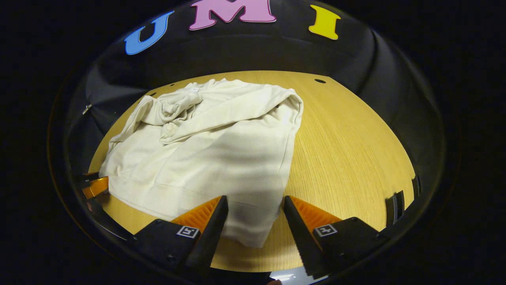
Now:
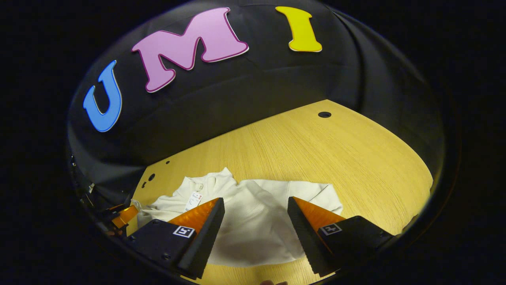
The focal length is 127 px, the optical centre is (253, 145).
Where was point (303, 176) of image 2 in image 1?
hidden
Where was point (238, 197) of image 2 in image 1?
[229, 88]
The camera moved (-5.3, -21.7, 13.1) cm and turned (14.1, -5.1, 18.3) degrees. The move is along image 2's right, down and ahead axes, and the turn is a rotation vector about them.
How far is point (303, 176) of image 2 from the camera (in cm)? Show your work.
Match in image 1: hidden, so can't triangulate
Depth ≈ 27.6 cm
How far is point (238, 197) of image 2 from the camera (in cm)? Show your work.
Match in image 1: (229, 88)
Lens distortion: too large to triangulate
Depth ≈ 26.6 cm
